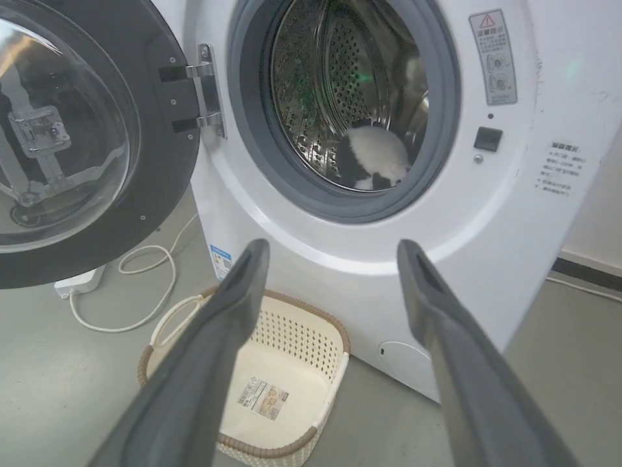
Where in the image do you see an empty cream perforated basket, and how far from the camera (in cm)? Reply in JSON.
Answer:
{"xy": [327, 336], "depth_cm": 56.0}

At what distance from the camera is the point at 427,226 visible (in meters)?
0.40

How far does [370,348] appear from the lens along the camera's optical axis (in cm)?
57.5

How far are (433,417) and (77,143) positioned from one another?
689 millimetres

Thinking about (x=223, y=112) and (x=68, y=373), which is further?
(x=68, y=373)

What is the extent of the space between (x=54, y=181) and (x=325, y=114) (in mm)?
508

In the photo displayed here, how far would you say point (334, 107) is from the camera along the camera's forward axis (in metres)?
0.74

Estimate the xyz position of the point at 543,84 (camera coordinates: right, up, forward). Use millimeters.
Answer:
(192, 123, 246)

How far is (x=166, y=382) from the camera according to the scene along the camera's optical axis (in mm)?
62

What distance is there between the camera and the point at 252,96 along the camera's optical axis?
49.4 centimetres

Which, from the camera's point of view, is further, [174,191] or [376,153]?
[376,153]

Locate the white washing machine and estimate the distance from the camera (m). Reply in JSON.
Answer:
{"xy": [495, 214], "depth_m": 0.321}

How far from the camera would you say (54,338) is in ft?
2.36

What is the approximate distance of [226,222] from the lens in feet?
2.11

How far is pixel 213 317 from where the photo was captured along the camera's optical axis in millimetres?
78

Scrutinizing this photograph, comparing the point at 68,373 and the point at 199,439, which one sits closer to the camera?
the point at 199,439

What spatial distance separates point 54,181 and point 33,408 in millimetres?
478

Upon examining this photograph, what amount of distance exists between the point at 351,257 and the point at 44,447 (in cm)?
61.6

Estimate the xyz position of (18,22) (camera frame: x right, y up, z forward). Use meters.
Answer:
(-0.305, 0.220, 0.319)
